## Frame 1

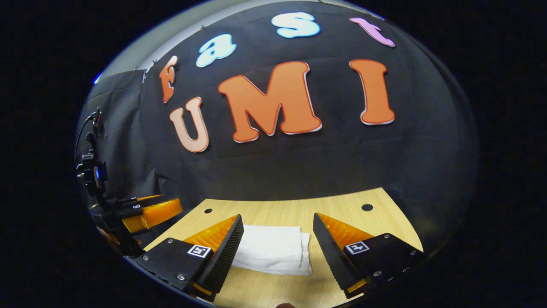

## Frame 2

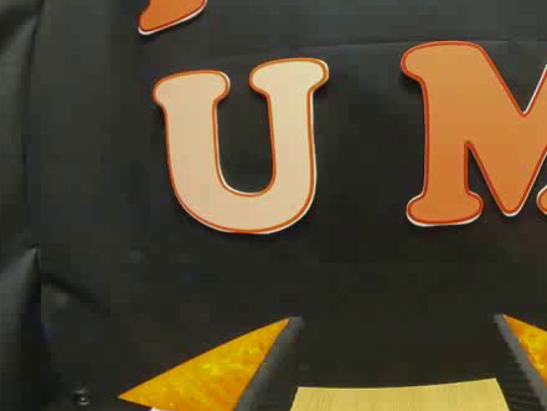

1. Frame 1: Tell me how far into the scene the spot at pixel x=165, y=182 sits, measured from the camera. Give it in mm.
Looks like 784mm.
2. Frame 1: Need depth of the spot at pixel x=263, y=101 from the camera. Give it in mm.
That's 457mm.
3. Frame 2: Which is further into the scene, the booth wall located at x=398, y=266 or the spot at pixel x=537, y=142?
The booth wall located at x=398, y=266 is more distant.
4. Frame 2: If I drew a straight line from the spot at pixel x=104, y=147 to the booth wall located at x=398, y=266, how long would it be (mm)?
Somewhere around 571mm.
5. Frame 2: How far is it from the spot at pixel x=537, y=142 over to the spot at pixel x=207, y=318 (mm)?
Roughly 674mm.
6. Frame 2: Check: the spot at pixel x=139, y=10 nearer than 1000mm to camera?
Yes.
